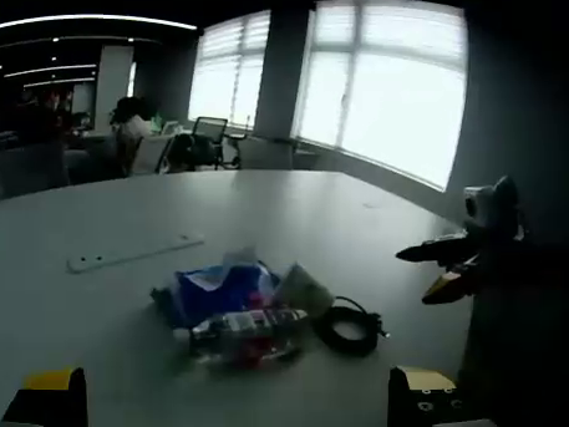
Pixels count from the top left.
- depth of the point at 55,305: 27 cm.
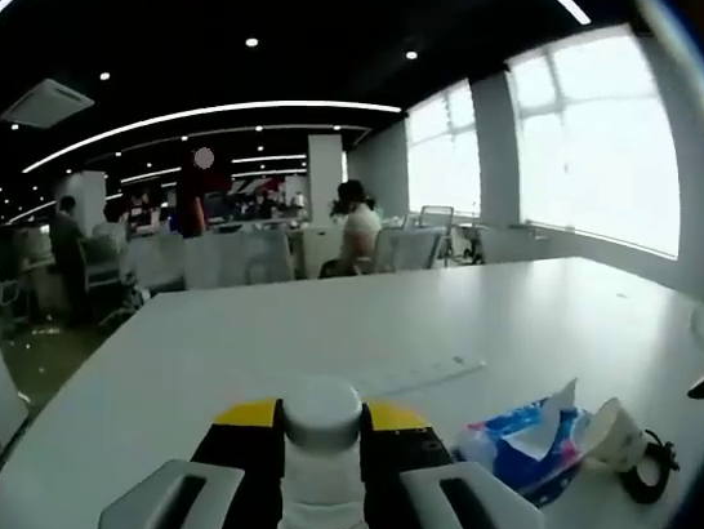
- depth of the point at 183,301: 69 cm.
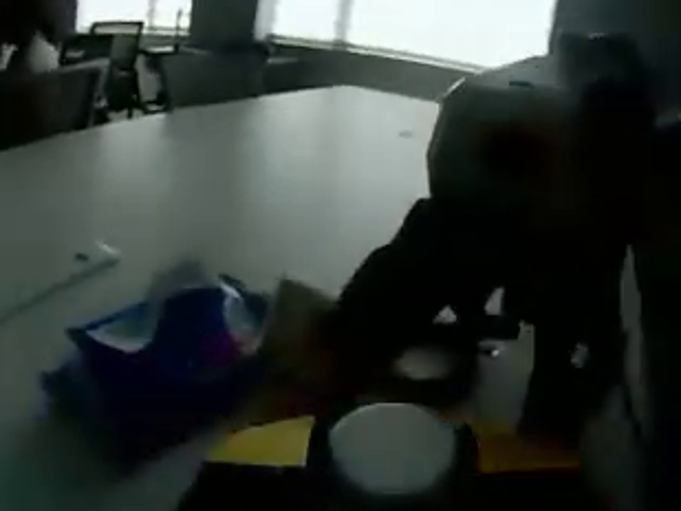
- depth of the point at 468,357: 39 cm.
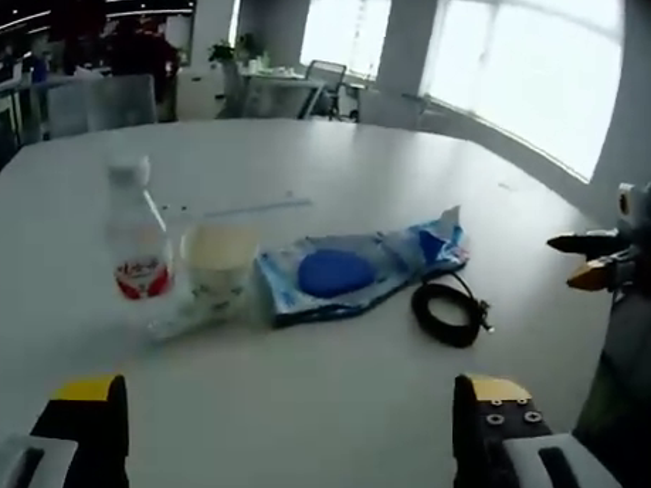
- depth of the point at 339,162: 66 cm.
